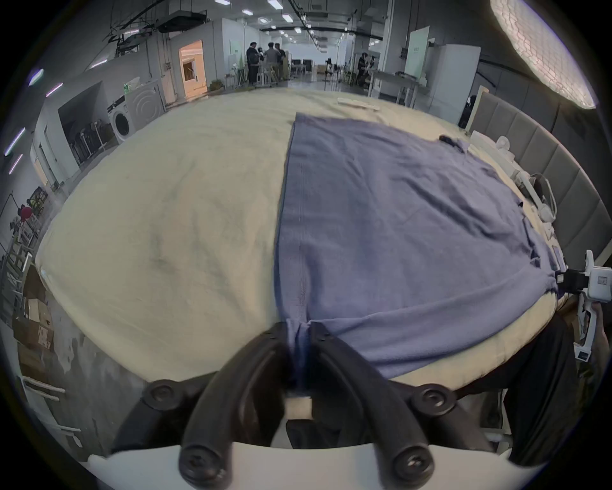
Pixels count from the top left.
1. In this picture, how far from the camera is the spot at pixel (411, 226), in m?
0.179
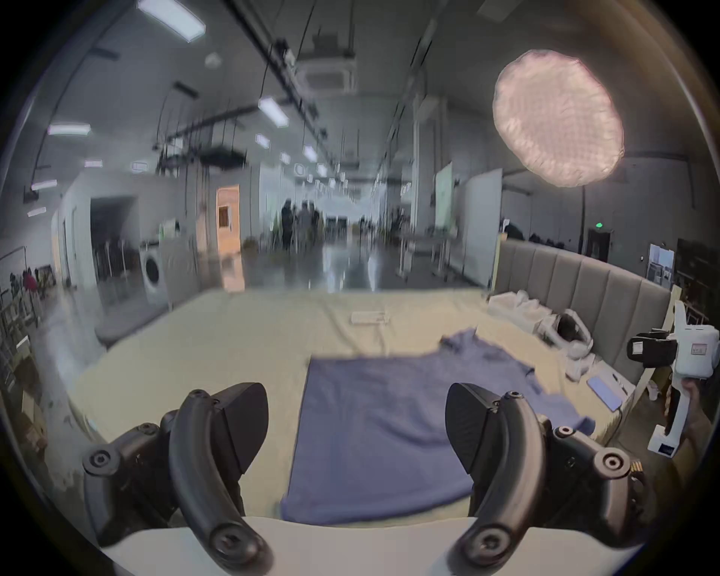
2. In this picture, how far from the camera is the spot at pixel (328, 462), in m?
0.297
